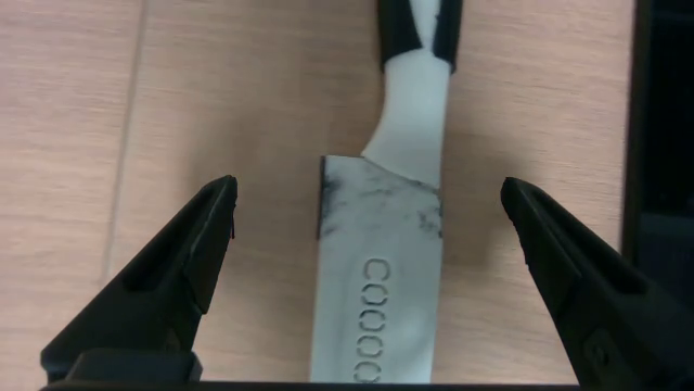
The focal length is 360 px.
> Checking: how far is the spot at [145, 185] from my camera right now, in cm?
Roughly 16.3 centimetres.
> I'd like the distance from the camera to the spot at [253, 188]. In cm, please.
16.4 centimetres.
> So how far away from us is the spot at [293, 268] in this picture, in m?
That's 0.161 metres.
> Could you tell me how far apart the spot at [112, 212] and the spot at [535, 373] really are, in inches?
Estimated: 8.2 inches.
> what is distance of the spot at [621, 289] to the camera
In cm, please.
I'd estimate 7.9 centimetres.
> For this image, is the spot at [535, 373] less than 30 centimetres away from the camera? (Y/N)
Y
